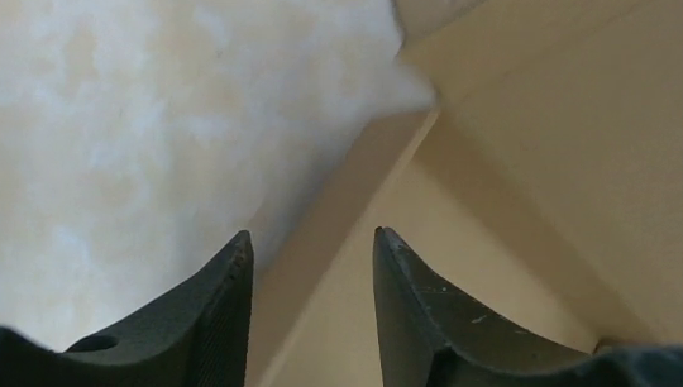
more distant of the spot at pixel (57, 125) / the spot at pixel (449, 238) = spot at pixel (449, 238)
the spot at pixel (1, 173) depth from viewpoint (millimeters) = 234
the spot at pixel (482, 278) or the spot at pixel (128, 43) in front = spot at pixel (128, 43)
